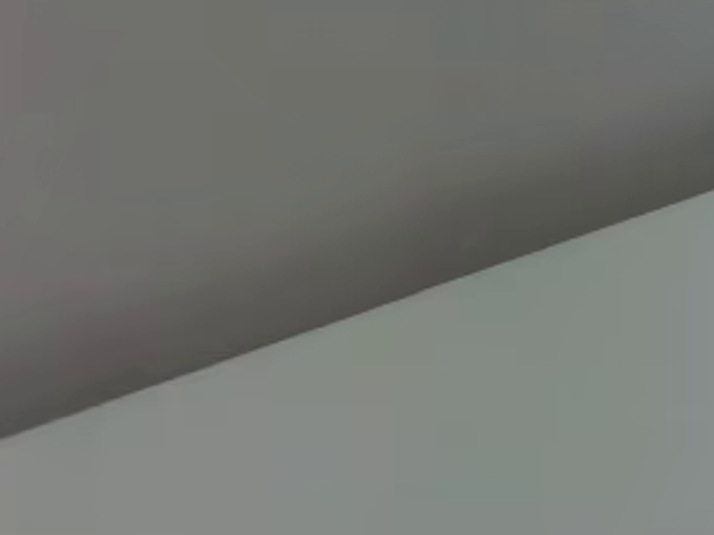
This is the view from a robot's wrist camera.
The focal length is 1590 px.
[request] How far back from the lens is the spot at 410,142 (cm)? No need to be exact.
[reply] Relative to the camera, the spot at 410,142 sits at a depth of 48 cm.
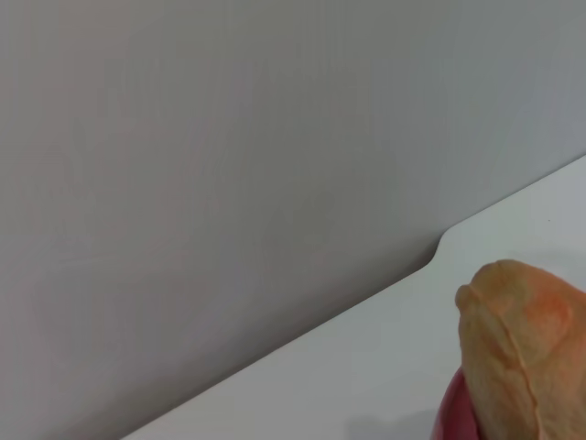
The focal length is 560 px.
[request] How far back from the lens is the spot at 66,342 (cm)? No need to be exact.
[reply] Relative to the camera, the spot at 66,342 sits at a depth of 34 cm.
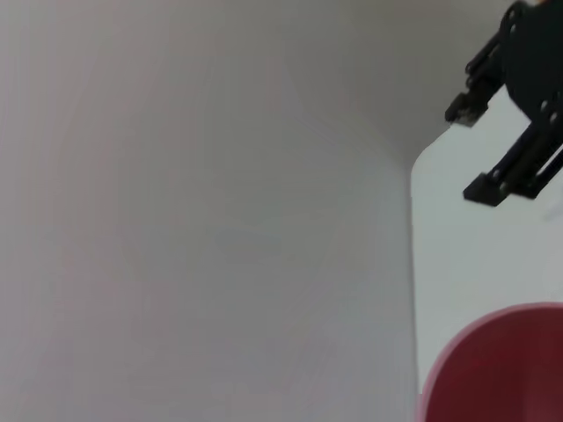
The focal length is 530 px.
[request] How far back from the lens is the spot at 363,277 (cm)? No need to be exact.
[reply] Relative to the camera, the spot at 363,277 sits at a depth of 56 cm.
